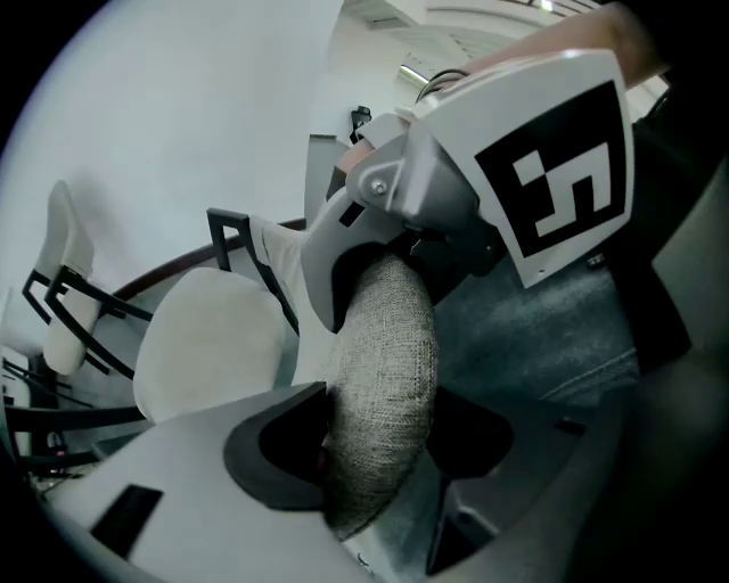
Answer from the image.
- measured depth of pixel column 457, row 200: 74 mm
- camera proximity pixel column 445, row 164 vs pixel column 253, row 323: Pixel column 445, row 164
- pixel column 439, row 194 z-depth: 72 mm
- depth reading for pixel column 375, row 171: 80 mm
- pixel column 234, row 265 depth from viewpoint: 869 mm
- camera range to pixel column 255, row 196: 765 mm
